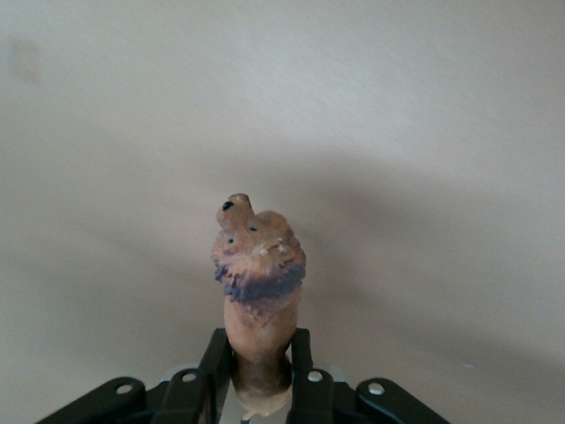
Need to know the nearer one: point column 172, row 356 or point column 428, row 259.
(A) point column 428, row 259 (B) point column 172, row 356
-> A
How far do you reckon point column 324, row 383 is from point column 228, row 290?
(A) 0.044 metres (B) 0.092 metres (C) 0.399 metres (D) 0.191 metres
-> A
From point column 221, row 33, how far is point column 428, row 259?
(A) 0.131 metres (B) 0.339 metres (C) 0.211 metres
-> C
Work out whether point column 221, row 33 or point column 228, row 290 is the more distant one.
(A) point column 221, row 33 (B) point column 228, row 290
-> A
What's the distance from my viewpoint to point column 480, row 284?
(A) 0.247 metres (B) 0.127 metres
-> A
